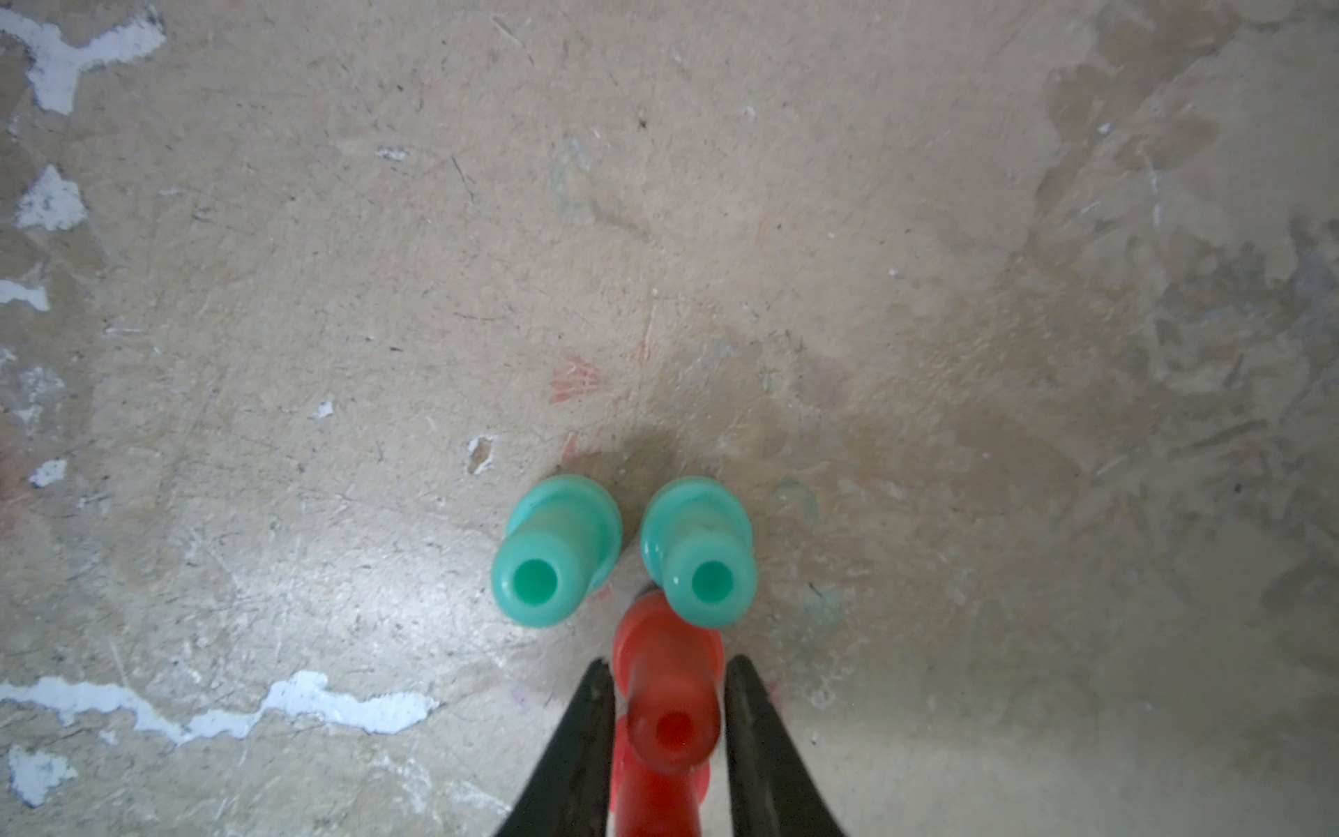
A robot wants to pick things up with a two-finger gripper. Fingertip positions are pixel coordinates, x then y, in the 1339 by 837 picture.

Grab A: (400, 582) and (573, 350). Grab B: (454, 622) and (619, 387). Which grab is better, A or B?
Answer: B

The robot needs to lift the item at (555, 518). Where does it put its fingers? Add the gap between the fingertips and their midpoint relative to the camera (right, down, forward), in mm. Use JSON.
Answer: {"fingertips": [[536, 665], [593, 385]], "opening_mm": 63, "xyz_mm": [-24, 24, 110]}

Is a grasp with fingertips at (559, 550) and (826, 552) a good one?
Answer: No

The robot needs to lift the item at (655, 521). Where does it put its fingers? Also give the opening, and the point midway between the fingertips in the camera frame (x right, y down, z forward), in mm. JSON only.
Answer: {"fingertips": [[669, 385], [712, 671]], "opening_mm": 65, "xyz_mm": [6, 25, 112]}

